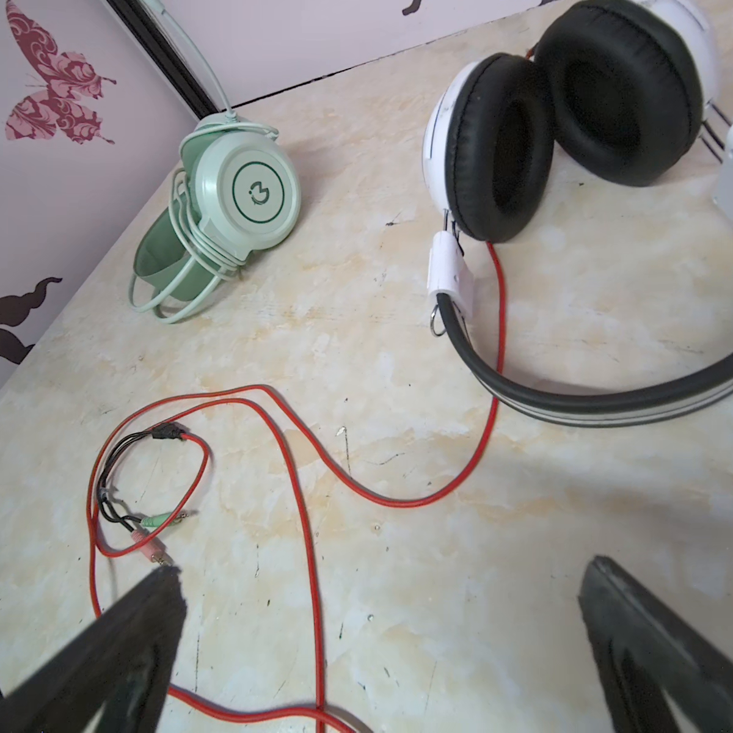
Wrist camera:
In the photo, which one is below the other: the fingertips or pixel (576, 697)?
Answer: Pixel (576, 697).
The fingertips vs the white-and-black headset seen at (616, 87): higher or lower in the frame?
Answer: Lower.
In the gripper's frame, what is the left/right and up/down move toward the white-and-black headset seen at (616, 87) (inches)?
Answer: 5.0 inches right and 4.1 inches up.
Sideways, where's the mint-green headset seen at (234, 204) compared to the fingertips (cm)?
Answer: 13.0 centimetres left.
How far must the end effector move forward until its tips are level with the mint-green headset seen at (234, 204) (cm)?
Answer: 33.1 centimetres.
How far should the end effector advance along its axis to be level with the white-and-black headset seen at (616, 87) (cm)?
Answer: 19.0 centimetres.
